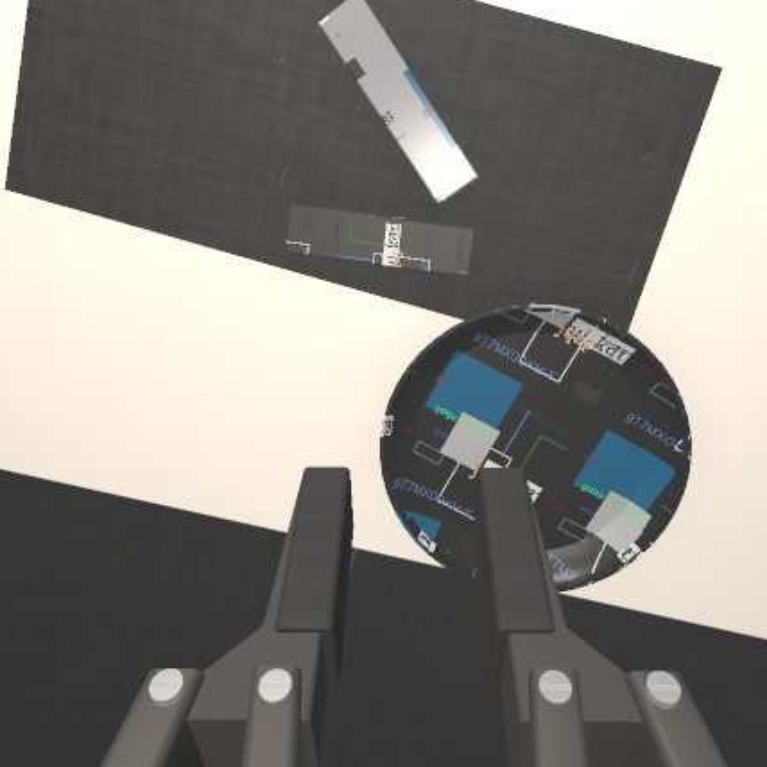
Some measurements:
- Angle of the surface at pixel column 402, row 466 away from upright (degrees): 55
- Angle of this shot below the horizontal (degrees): 72
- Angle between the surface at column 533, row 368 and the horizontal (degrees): 0
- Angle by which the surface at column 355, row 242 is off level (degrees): 0
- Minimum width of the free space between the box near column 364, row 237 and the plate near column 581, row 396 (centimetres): 2.7
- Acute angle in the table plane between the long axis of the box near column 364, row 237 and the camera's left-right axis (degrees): 6
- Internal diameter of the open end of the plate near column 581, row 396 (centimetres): 20.8
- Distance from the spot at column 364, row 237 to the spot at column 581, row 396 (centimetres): 18.7
